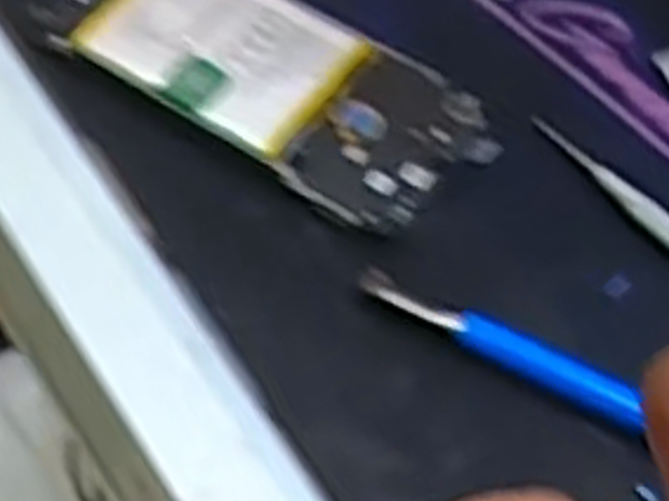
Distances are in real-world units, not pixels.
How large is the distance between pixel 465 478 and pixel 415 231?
0.283ft

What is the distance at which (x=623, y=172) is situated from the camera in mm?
463

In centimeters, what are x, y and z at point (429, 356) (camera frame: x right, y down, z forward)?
(2.9, 3.3, 41.6)

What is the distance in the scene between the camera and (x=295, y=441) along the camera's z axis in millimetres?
407

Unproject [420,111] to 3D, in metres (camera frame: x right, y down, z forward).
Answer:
(0.030, -0.048, 0.461)

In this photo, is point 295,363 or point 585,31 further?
point 585,31

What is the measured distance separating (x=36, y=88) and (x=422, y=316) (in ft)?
0.544

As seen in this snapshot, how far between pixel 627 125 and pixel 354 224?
11.1 centimetres

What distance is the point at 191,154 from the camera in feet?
1.485

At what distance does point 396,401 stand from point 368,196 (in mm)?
73

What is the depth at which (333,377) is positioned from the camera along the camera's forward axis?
0.413 metres

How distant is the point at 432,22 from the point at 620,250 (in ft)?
0.360

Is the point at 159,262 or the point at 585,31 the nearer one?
the point at 159,262

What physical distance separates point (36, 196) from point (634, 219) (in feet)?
0.668

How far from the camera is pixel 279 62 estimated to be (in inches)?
18.44

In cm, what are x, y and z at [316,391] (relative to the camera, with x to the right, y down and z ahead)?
(-0.6, 4.4, 41.1)

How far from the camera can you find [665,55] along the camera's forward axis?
1.607 feet

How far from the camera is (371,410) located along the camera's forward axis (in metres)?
0.410

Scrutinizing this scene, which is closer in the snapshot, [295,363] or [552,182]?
[295,363]

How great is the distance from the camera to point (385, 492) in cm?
39.5

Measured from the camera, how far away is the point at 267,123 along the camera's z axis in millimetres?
453
